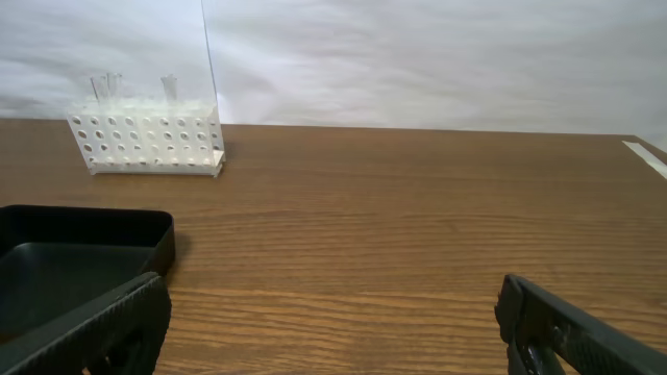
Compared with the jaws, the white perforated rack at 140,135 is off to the left.
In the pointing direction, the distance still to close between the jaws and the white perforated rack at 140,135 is 0.319 metres.
